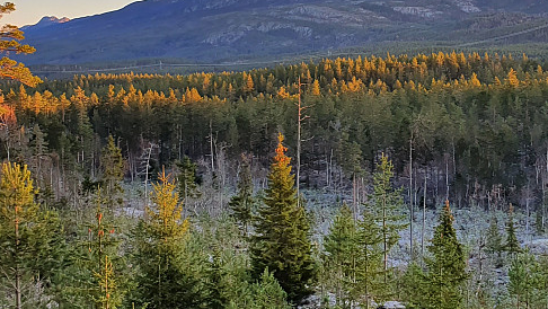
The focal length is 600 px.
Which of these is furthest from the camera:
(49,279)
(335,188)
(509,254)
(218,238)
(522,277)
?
(335,188)

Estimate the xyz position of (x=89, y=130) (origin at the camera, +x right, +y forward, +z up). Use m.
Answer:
(-23.46, 84.17, 3.45)

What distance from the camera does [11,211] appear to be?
23.6 meters

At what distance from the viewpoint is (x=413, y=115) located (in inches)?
2769

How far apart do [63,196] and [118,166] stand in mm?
4745

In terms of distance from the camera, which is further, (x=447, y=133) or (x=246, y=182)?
(x=447, y=133)

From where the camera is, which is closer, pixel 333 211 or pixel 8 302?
pixel 8 302

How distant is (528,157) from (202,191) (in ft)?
127

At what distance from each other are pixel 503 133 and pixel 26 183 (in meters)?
55.9

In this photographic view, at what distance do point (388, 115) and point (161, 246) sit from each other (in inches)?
2179

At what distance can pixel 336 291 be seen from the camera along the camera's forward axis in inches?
1065

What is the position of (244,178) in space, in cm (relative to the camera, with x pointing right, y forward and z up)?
(-246, 5653, -210)

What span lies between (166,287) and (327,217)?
39.8 meters

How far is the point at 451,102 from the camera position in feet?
247

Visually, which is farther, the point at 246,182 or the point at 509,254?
the point at 246,182

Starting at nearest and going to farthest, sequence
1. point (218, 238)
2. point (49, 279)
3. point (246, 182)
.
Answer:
point (49, 279), point (218, 238), point (246, 182)

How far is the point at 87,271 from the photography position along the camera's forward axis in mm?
23691

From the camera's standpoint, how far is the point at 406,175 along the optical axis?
247ft

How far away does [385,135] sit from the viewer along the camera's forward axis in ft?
236

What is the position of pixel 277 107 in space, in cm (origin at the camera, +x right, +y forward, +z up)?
(72, 7833, 606)

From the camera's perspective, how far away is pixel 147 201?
59007 mm

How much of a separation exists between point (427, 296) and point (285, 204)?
9.87 m

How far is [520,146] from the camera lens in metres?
70.7
